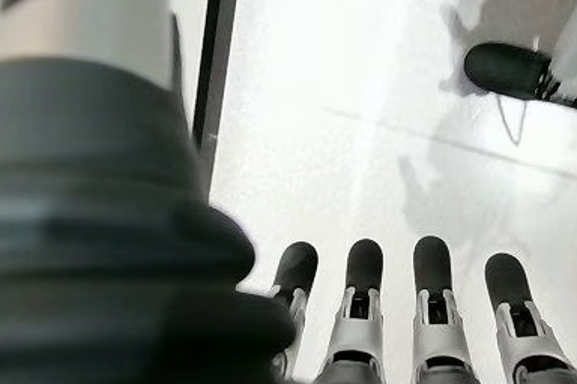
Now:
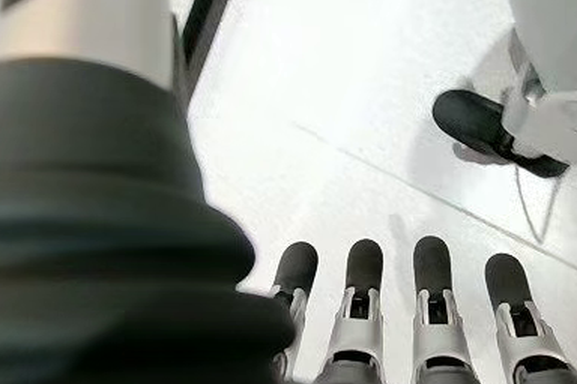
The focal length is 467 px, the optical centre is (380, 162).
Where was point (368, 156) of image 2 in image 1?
[409, 126]
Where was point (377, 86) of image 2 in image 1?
[405, 55]
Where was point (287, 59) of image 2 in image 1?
[310, 46]
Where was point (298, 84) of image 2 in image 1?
[325, 69]
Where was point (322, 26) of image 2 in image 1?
[337, 6]
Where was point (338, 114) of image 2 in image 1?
[371, 91]
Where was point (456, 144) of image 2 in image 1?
[493, 98]
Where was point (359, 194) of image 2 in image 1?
[407, 164]
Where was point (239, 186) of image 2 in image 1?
[290, 178]
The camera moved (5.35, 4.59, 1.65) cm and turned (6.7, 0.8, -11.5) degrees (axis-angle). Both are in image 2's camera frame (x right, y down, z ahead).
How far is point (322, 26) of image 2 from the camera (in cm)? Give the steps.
Same point in image 1: (337, 6)
Lens distortion: small
Without the rotation = (337, 6) rotated by (-6.7, -0.8, 11.5) degrees = (358, 58)
Parallax in x = 358 - 322 = 36 px
Pixels from centre = 358 - 380 = -22 px
Depth = (focal length · move right - pixels from centre · move ahead) / parallax = (467 · 5.35 - (-22) · 1.65) / 36 = (2498.45 - (-36.3)) / 36 = 2534.75 / 36 = 70.4 cm
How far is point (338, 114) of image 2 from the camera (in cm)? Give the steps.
Same point in image 1: (371, 91)
Lens distortion: small
Without the rotation = (371, 91) rotated by (-6.7, -0.8, 11.5) degrees = (373, 145)
Parallax in x = 373 - 338 = 35 px
Pixels from centre = 373 - 380 = -7 px
Depth = (focal length · move right - pixels from centre · move ahead) / parallax = (467 · 5.35 - (-7) · 1.65) / 35 = (2498.45 - (-11.55)) / 35 = 2510 / 35 = 71.7 cm
